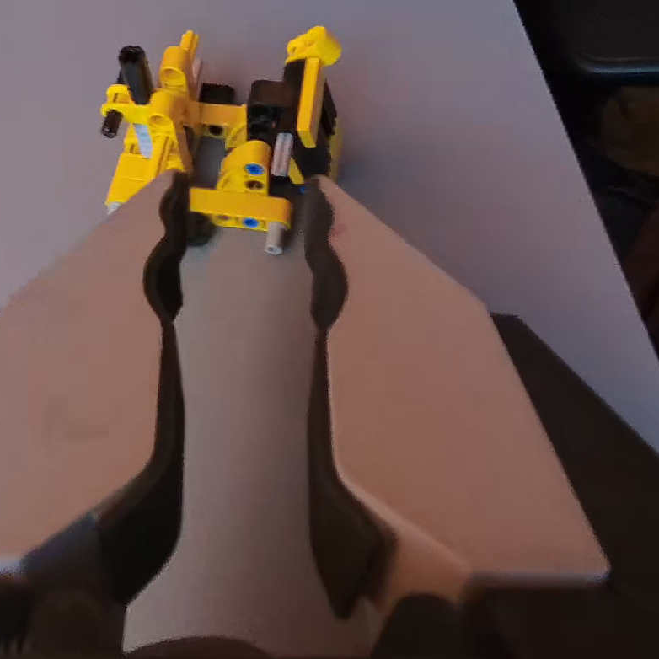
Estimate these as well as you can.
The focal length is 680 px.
Operator: Point (x=194, y=439) vs point (x=585, y=393): how much deeper into the scene is the first?
Robot: 3.6 in
Operator: Measured from the camera, is point (x=377, y=558) farther than point (x=186, y=620)? Reply YES or NO.
Robot: NO
Operator: Camera-to-point (x=518, y=171) range?
Robot: 8.4 in
